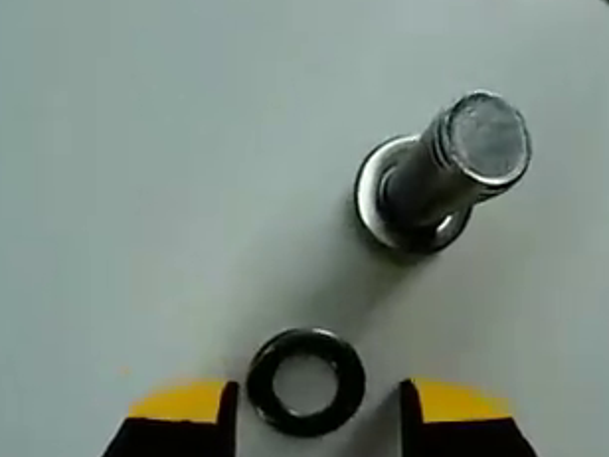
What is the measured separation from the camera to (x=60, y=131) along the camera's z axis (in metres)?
0.140

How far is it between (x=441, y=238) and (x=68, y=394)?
143 millimetres

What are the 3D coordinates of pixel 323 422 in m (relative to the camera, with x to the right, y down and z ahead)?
(0.006, 0.063, 0.125)

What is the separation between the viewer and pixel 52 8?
0.483 ft

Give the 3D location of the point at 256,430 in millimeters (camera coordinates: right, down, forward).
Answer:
(-16, 67, 127)

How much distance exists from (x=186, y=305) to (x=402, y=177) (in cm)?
7.9

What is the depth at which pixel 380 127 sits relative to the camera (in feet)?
0.453

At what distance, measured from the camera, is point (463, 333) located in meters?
0.130

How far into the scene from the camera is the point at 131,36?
0.472 ft

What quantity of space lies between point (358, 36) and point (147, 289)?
0.384 ft

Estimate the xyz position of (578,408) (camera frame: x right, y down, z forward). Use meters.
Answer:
(0.104, 0.071, 0.125)

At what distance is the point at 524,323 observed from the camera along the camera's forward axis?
0.130 m

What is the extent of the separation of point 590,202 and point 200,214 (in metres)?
0.144

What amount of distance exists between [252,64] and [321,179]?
4.9 cm

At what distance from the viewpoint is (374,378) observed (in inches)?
5.07

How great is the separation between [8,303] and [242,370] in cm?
9.6

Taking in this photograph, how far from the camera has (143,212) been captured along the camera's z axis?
0.136 metres

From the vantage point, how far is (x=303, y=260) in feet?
0.438
